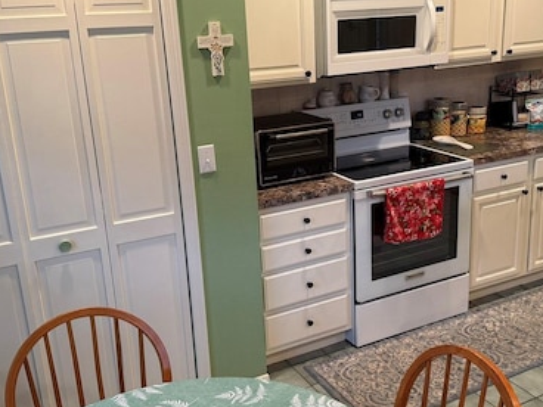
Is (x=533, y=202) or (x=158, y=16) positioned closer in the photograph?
(x=158, y=16)

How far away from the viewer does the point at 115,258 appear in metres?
2.56

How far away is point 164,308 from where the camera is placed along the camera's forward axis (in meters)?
2.69

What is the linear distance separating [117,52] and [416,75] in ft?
6.94

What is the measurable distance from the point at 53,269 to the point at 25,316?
0.21m

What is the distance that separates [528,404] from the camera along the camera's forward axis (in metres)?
2.79

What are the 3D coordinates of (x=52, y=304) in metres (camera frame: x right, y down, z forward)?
(-0.83, 0.39, 2.50)

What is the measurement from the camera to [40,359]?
8.37ft

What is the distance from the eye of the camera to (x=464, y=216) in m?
3.42

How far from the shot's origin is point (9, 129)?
2296 mm

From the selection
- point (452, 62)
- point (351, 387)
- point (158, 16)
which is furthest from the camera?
point (452, 62)

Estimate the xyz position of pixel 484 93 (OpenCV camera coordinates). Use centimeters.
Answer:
(143, -74, 419)

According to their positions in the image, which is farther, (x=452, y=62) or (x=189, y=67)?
(x=452, y=62)

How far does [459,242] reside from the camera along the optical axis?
3455 millimetres

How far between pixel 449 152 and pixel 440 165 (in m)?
0.30

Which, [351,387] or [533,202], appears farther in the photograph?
[533,202]

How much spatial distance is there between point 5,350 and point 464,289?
2.37m

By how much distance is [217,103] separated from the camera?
2565 mm

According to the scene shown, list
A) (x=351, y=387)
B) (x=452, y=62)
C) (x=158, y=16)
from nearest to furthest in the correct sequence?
1. (x=158, y=16)
2. (x=351, y=387)
3. (x=452, y=62)

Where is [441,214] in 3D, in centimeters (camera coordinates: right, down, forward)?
(90, 6, 328)

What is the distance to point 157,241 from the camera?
8.56ft

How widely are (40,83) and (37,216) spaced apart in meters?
0.48

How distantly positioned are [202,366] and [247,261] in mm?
504
